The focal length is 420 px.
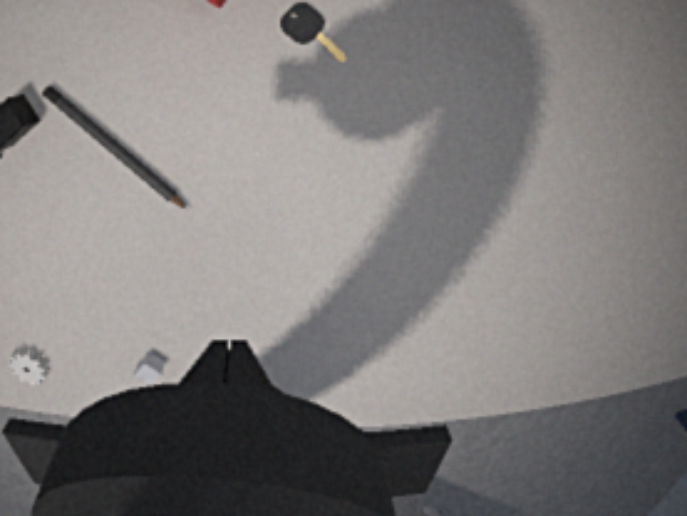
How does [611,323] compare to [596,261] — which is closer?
[596,261]

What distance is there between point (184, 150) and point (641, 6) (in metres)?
0.459

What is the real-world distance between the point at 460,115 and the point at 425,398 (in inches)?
11.49

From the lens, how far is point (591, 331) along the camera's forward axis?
45.7cm

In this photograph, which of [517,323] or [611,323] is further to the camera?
[611,323]

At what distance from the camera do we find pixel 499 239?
370 mm

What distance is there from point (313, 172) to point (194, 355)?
0.651 feet

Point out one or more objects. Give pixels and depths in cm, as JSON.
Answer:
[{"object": "key", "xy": [308, 28], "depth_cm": 26.1}, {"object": "cube", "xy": [150, 368], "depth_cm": 33.4}, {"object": "pen", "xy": [112, 145], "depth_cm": 25.9}]

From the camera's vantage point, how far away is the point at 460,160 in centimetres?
32.9

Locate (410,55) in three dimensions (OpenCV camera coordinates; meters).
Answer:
(0.055, -0.149, 0.286)

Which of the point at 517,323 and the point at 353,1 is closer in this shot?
the point at 353,1

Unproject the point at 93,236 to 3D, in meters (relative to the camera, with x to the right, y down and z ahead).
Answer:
(-0.199, -0.018, 0.292)

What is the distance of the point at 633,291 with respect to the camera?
0.448 m

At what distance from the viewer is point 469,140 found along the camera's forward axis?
1.063ft

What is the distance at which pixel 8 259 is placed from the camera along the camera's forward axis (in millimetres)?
280

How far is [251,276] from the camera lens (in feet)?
1.103

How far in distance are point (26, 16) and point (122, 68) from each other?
3.70 inches

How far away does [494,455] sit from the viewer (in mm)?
1683
